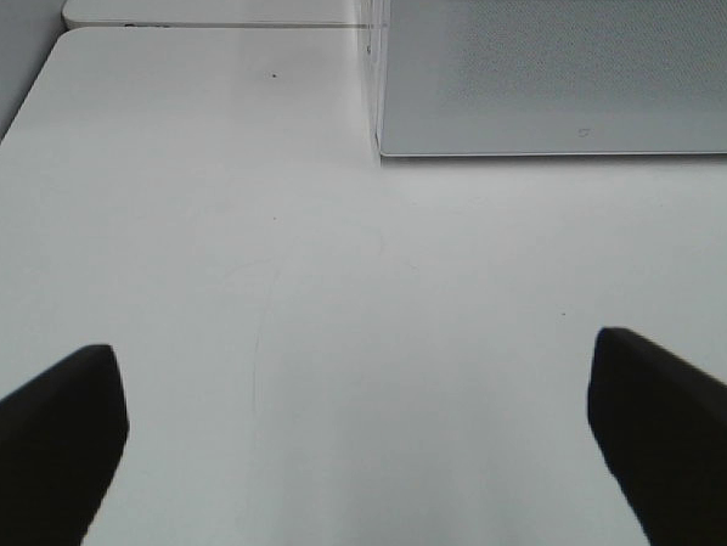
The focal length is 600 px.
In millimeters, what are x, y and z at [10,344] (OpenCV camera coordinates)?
(-239, 48, 410)

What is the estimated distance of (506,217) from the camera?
1.610 ft

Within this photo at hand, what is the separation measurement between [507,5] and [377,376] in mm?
270

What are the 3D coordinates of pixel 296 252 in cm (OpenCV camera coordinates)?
(-5.3, -1.6, 46.5)

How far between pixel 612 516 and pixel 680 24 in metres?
0.34

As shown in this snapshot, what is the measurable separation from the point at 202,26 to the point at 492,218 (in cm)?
41.6

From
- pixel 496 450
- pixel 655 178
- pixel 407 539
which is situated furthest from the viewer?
pixel 655 178

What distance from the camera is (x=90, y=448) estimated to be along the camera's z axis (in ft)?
0.36

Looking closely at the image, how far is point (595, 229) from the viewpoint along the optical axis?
0.48 m

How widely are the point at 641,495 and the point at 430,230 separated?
14.94 inches

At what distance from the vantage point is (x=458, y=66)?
0.45m

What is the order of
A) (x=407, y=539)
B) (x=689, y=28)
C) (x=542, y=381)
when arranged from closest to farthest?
(x=407, y=539), (x=542, y=381), (x=689, y=28)

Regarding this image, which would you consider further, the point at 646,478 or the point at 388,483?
the point at 388,483

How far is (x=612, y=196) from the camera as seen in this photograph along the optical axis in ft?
1.67

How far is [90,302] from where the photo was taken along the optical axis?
1.421 ft

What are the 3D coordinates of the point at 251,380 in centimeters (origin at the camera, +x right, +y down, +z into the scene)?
(-7.4, 7.0, 39.6)

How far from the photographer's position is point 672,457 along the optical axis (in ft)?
0.32

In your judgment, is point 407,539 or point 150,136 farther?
point 150,136

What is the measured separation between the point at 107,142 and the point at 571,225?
41.3 centimetres

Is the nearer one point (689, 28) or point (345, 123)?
point (689, 28)

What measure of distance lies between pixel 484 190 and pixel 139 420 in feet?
1.05

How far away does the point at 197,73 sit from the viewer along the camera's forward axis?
2.012 feet

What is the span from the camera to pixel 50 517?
9.6 cm
